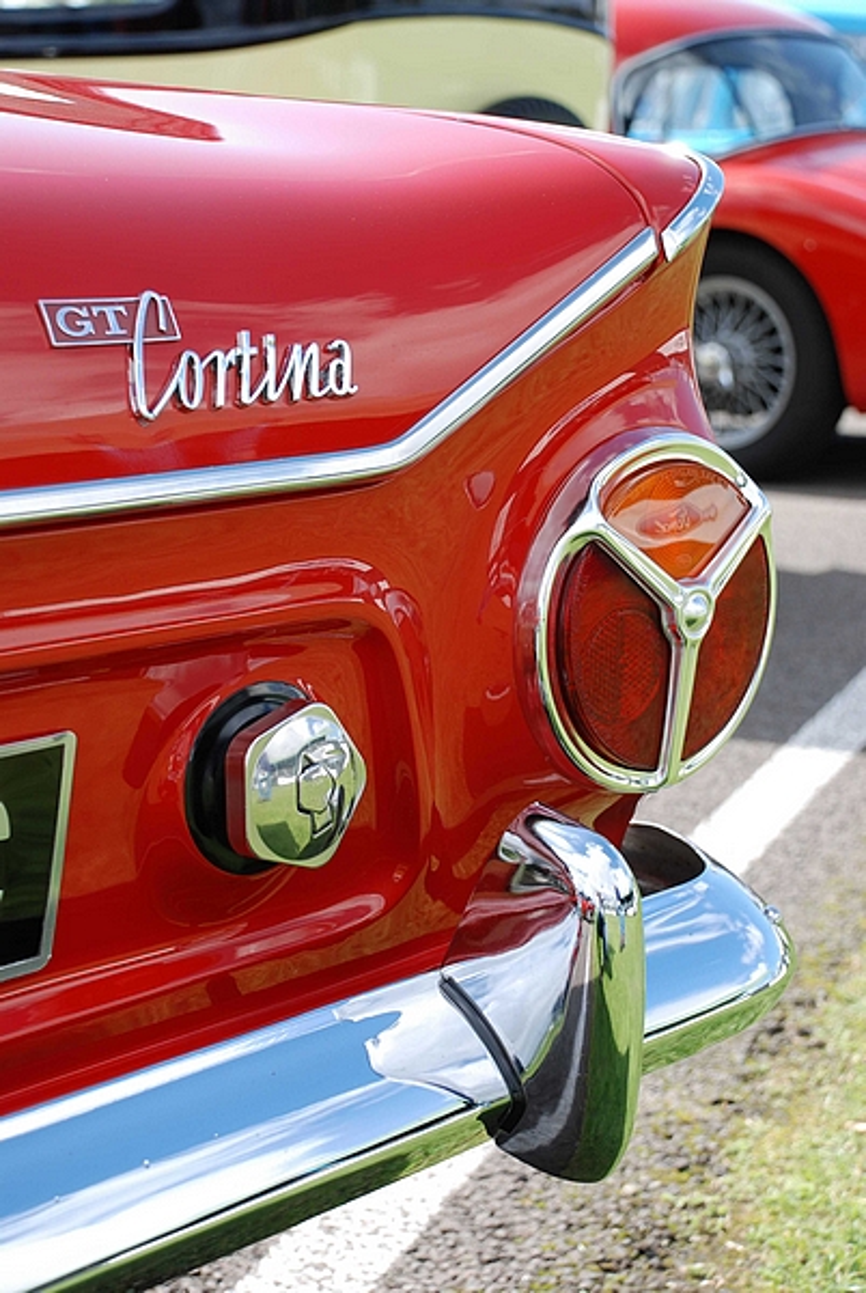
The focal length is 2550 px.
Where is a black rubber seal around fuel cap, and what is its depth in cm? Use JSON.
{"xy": [216, 772], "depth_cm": 118.8}
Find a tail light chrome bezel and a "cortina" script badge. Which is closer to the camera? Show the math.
Tail light chrome bezel: pixel (673, 608), depth: about 127.4 cm
"cortina" script badge: pixel (192, 367), depth: about 113.9 cm
Comparison: 113.9 < 127.4
Closer: "cortina" script badge
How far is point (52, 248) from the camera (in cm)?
111.5
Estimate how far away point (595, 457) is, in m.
1.28
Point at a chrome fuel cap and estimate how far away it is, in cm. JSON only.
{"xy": [272, 781], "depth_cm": 118.1}
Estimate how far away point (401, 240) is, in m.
1.24
